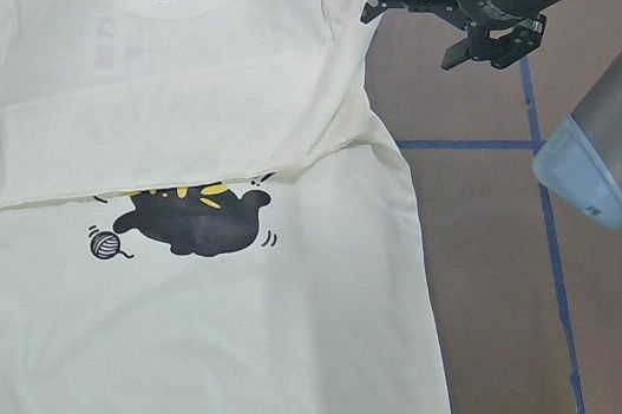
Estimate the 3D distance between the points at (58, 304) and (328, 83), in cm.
37.6
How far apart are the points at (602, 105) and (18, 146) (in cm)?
57.5
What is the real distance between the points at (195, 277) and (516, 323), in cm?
32.6
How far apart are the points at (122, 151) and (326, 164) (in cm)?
22.1
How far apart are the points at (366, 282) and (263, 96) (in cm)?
23.9
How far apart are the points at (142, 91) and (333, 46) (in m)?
0.22
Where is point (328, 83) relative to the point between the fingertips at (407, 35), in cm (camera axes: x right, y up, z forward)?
-5.1, -1.7, 13.6
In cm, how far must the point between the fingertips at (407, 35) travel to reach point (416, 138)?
16.3
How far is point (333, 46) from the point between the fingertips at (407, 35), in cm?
17.4
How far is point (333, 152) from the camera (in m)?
0.90
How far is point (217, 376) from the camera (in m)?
0.81
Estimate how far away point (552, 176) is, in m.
0.56
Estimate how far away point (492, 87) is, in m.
0.93
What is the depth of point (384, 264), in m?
0.85
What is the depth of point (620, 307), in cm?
83.5
